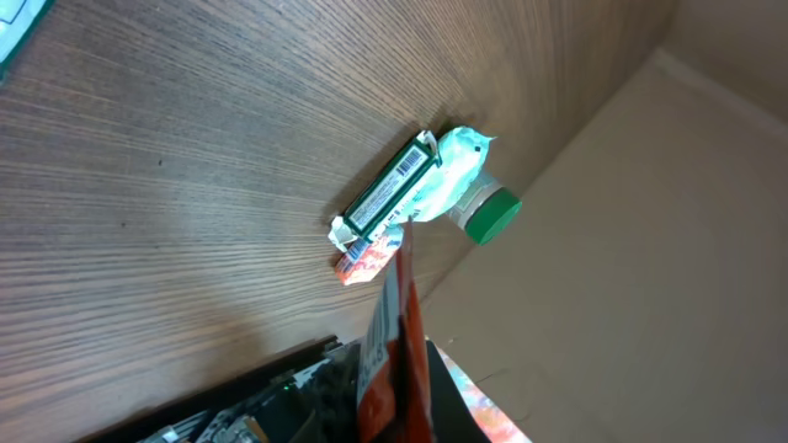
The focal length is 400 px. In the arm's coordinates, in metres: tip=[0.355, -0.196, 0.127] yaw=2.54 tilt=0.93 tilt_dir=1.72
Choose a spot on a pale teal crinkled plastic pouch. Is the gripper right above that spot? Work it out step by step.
Pale teal crinkled plastic pouch: pixel (463, 145)
Spot straight below the gripper: (133, 59)
Error right in the image ~ 0.191 m
Error up in the image ~ -0.182 m
Image right, in the arm's axes = (cos(yaw), sin(yaw)) = (cos(2.54), sin(2.54)) = (-0.824, 0.566)
Image up, in the arm's axes = (-sin(yaw), cos(yaw)) = (-0.566, -0.824)
Move = error right * image right + error up * image up = 0.191 * (-0.824, 0.566) + (-0.182) * (-0.566, -0.824) = (-0.054, 0.258) m
New position = tip + move = (0.355, -0.196) + (-0.054, 0.258) = (0.301, 0.062) m
Distance to move = sqrt((-0.054)**2 + 0.258**2) = 0.264 m
Lined up (within 0.02 m)? 0.264 >= 0.02, so no
